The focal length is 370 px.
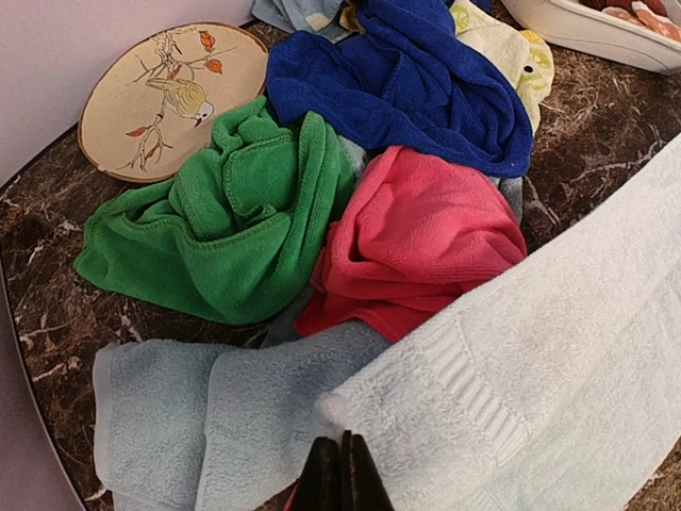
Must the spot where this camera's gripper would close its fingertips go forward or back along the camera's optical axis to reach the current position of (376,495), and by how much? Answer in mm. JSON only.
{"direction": "back", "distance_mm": 31}

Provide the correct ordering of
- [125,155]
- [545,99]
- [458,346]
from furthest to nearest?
[545,99] → [125,155] → [458,346]

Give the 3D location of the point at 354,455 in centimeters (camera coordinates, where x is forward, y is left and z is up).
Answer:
(7.7, -0.6, -4.6)

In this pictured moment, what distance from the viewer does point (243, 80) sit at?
306mm

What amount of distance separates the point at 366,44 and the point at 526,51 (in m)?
0.157

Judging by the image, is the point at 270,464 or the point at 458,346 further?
the point at 270,464

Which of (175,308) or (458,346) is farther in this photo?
(175,308)

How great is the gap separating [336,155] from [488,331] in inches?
6.14

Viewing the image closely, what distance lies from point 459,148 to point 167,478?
0.319 m

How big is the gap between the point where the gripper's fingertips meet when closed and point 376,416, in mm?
26

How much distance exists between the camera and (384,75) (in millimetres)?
270

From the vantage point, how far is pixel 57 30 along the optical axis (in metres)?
0.241

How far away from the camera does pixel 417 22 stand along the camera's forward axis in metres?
0.241

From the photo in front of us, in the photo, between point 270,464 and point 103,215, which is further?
point 103,215

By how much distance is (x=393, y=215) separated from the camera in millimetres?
221

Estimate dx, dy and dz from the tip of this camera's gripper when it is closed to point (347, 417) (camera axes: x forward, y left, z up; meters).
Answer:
(0.019, -0.003, 0.001)

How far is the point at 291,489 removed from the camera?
220 millimetres

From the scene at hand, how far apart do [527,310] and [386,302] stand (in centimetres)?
8.4

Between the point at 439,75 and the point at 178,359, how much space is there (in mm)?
284

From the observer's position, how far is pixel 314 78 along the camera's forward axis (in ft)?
0.972

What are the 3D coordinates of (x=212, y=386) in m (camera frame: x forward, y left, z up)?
(0.206, 0.073, -0.080)

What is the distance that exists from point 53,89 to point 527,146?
0.470 metres

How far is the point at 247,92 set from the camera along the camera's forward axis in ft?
0.985

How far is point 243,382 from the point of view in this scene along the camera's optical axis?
200mm

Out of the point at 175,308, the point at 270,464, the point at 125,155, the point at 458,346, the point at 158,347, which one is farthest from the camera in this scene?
the point at 125,155

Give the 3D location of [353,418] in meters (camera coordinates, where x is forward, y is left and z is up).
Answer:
(0.112, -0.007, -0.053)

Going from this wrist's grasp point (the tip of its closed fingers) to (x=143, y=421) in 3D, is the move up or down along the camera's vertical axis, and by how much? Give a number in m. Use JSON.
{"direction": "down", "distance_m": 0.059}
